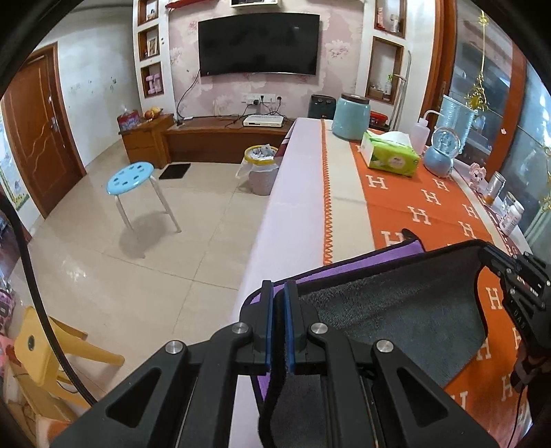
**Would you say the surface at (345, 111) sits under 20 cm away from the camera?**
nope

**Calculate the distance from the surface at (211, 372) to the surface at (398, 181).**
~51.1 cm

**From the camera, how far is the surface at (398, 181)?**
~42.5 cm

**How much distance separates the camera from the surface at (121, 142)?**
~256.1 cm

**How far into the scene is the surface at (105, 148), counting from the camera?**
~232.9 cm

